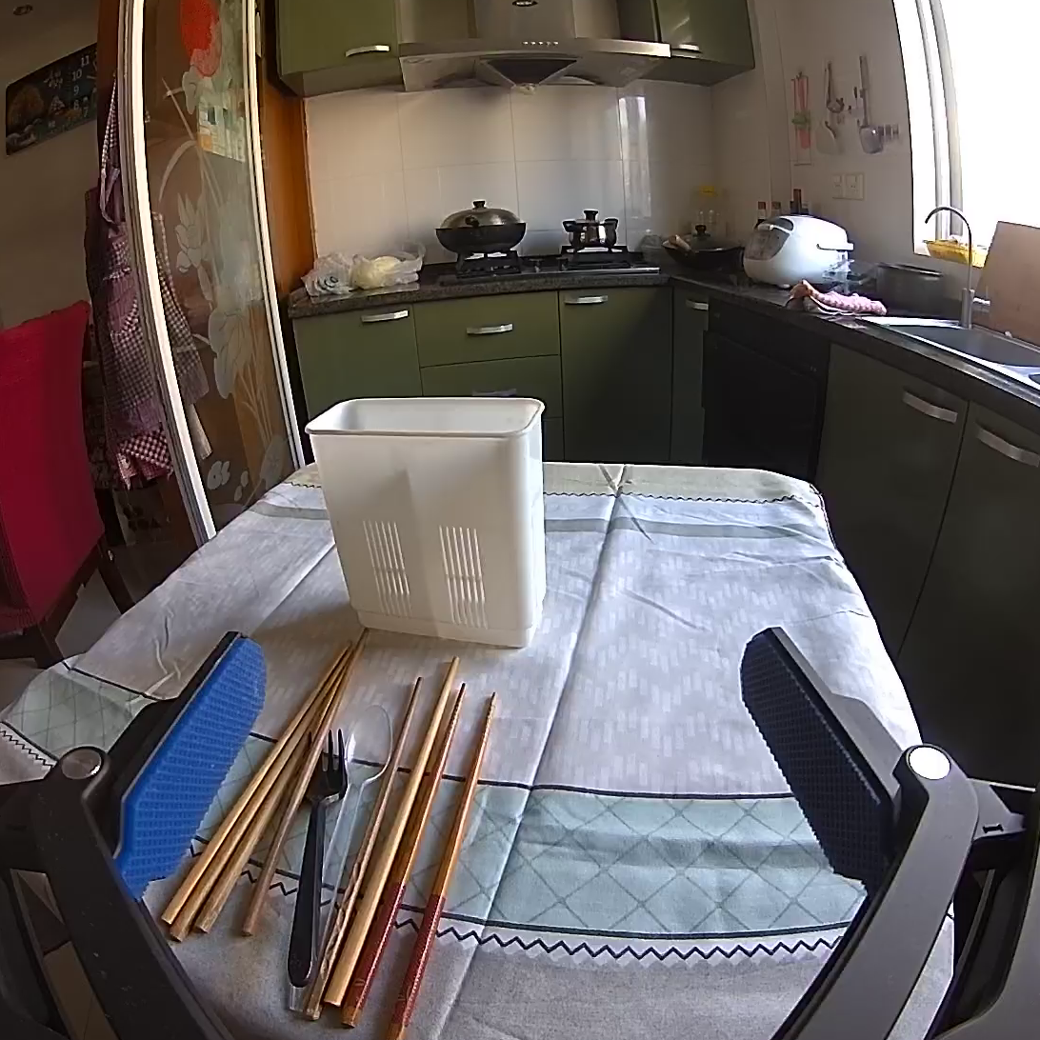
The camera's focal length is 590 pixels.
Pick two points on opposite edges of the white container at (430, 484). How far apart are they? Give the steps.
Real size ≈ 16.3 cm
Edge pixels: (425, 398), (426, 634)
Apparent size = √((426 - 425)² + (634 - 398)²) = 236 px
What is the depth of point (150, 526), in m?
1.999
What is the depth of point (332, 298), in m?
1.852
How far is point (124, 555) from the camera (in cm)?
195.2
